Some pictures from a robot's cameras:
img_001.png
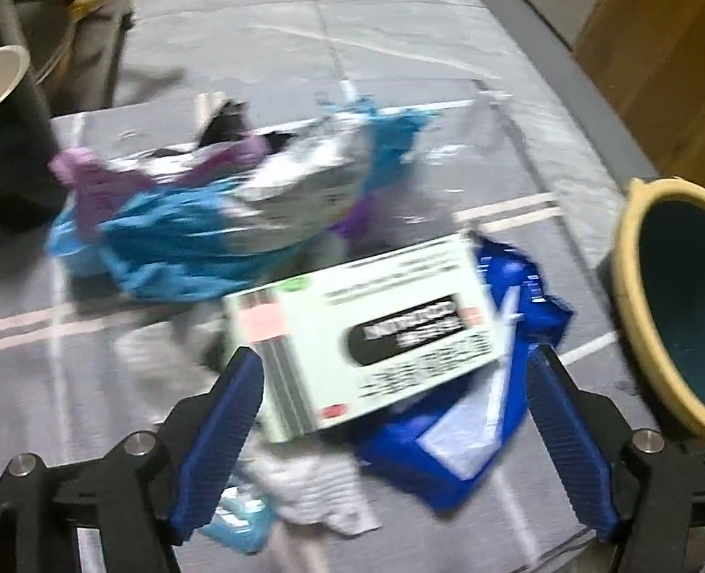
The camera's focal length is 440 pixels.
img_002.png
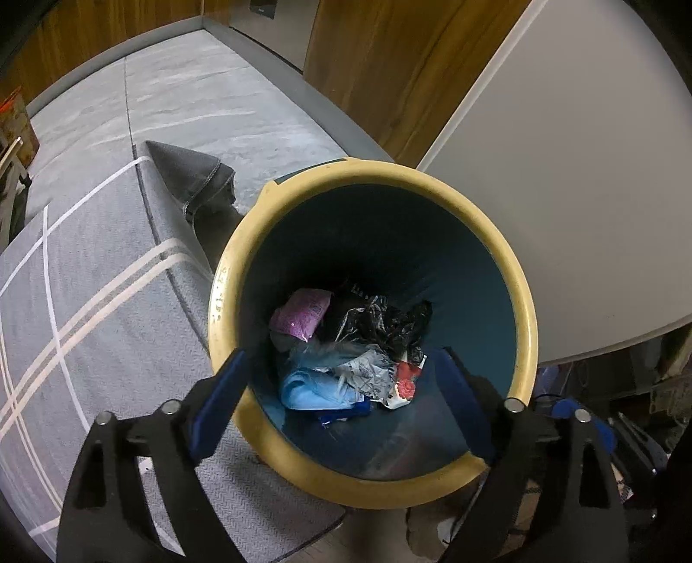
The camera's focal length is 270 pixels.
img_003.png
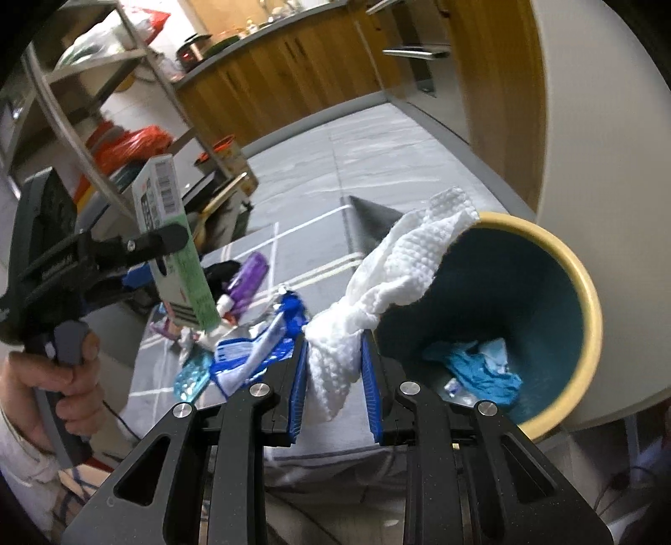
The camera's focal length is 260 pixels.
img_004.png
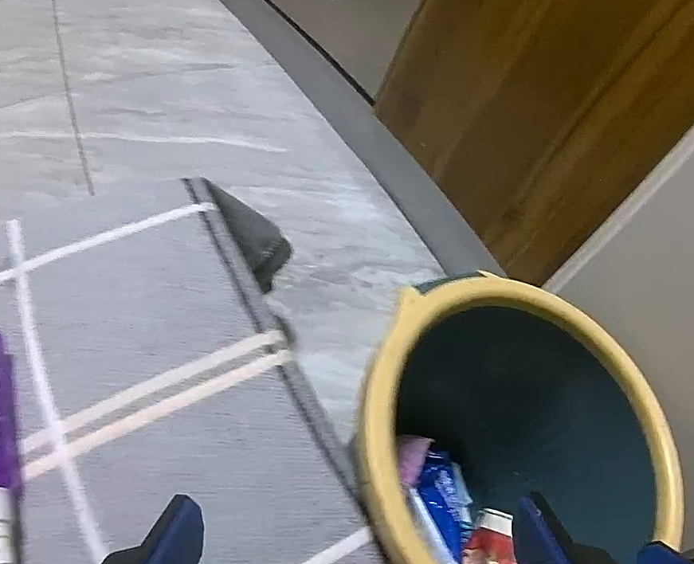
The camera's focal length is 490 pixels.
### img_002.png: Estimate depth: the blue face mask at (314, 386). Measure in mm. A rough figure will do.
261

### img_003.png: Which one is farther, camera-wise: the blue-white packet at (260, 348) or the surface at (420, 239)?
blue-white packet at (260, 348)

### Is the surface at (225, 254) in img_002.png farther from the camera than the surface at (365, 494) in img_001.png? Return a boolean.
false

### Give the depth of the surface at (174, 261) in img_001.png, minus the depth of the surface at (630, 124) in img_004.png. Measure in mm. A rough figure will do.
-243

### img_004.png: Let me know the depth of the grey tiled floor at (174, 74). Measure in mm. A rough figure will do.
883

